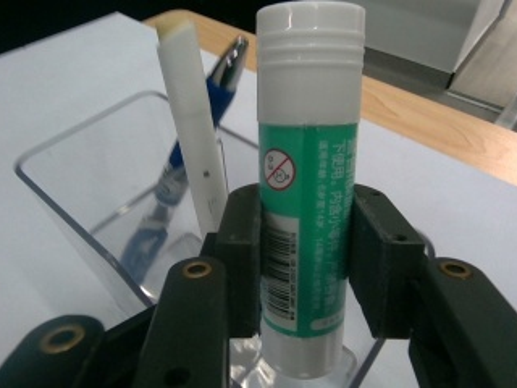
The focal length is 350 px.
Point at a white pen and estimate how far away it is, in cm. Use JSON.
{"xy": [178, 46], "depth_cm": 10.3}
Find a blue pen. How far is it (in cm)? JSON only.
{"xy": [226, 80], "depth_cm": 11.5}
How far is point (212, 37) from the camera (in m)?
0.455
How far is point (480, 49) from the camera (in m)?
1.687
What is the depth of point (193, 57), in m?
0.105
